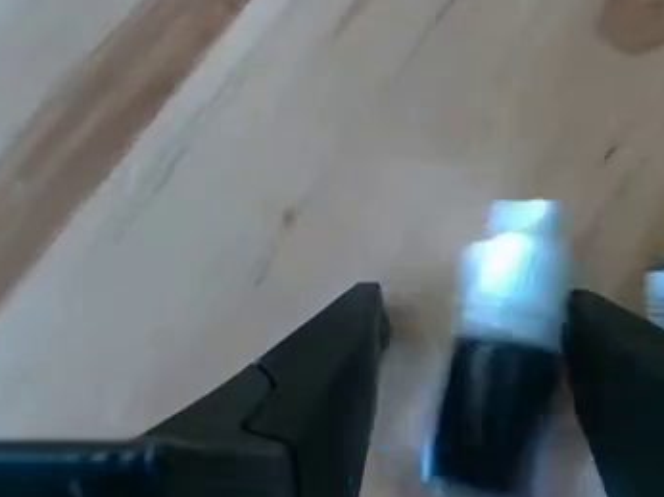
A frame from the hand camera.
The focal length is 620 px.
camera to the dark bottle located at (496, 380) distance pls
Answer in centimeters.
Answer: Approximately 10.0cm.
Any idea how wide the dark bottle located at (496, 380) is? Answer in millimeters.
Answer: Approximately 17mm.
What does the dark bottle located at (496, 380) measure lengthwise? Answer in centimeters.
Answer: Approximately 5.0cm.
